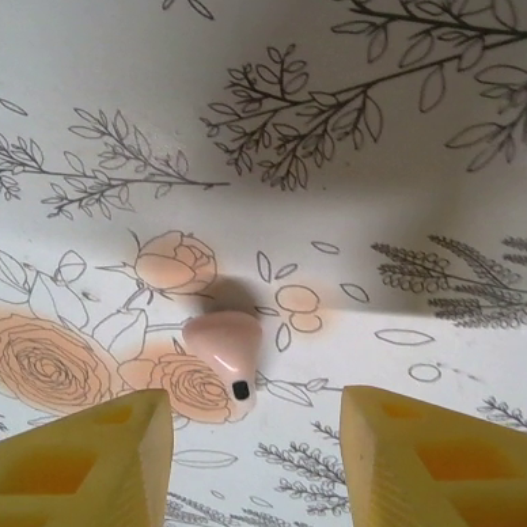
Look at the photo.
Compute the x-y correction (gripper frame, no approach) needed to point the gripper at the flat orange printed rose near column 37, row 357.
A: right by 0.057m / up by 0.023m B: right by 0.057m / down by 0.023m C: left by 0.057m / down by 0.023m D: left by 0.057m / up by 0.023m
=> C
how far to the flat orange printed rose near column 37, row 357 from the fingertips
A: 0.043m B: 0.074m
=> B
